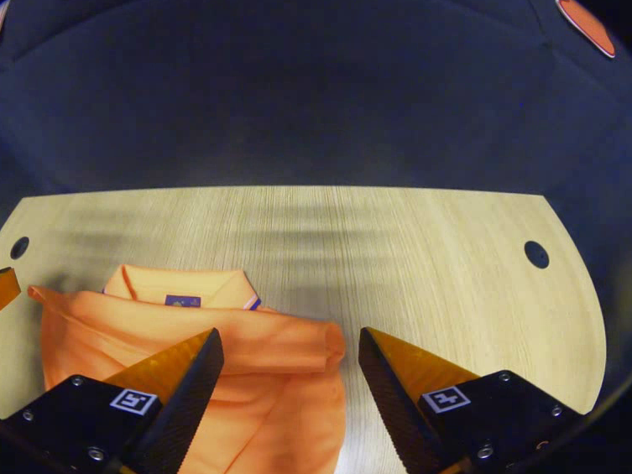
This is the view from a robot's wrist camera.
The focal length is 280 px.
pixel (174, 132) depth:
27.3 cm
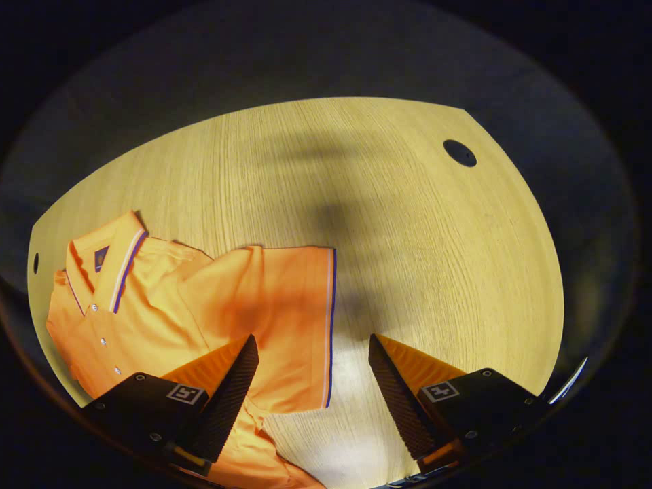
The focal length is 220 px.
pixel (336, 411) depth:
14.1 cm
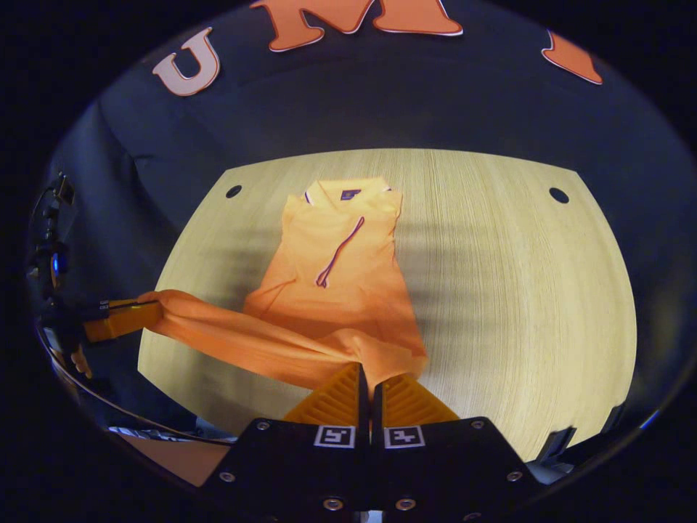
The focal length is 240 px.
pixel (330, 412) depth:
8.6 cm
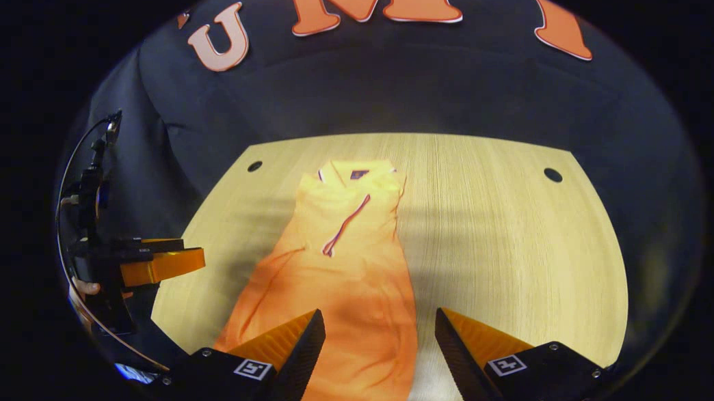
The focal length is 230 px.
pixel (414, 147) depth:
57.0 cm
